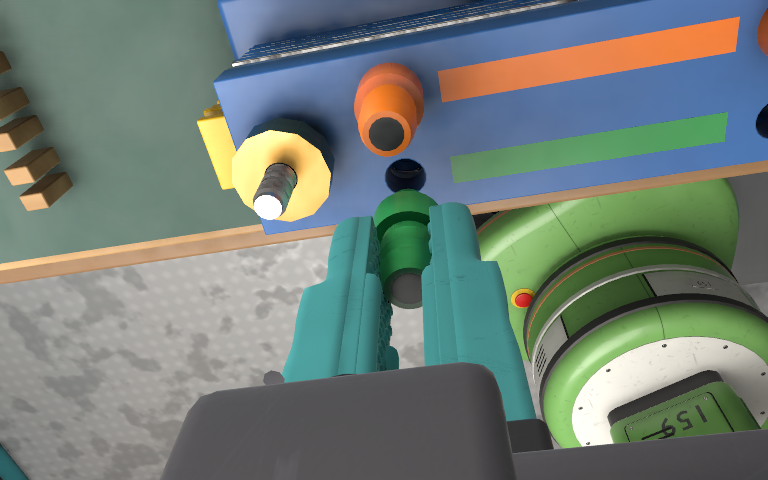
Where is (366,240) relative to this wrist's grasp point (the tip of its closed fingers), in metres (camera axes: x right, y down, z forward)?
(-0.011, -0.004, -0.017)

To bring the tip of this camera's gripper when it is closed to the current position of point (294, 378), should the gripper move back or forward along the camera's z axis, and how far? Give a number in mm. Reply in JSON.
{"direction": "back", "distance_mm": 55}

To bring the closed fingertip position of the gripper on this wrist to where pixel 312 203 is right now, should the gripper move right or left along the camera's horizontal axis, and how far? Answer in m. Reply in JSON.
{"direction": "left", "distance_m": 0.030}

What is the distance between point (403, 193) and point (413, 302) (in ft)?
0.115

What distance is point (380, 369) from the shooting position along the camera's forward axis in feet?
0.420

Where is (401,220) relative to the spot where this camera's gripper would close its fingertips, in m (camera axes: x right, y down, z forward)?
(-0.002, -0.009, -0.001)

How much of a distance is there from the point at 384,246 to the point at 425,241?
11mm

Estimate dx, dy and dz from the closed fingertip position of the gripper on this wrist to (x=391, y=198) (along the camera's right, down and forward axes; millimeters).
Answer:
(-5, -16, 7)

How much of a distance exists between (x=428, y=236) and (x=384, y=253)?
0.043ft

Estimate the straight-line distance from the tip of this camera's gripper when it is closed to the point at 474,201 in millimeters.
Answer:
53

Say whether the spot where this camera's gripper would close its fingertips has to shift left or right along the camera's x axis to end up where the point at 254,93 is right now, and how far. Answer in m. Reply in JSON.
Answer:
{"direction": "left", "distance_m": 0.048}

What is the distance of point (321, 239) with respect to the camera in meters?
1.369

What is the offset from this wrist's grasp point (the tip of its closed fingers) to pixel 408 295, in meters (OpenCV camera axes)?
(-0.001, 0.010, -0.014)

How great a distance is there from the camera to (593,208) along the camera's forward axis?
1.007 meters

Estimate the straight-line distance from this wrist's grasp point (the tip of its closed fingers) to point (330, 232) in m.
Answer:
0.161

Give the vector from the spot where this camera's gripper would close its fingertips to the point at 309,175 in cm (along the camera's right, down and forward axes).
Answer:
(-3.0, -2.4, 2.3)

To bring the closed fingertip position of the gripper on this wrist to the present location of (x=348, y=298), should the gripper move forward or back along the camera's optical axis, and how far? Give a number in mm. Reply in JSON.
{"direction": "back", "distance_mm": 36}

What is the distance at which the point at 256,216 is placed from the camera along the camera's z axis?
0.298 m

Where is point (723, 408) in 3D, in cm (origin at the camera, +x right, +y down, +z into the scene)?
(47.8, 23.7, 80.9)

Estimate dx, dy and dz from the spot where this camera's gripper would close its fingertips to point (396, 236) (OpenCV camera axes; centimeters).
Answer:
(-0.4, -0.5, -0.6)
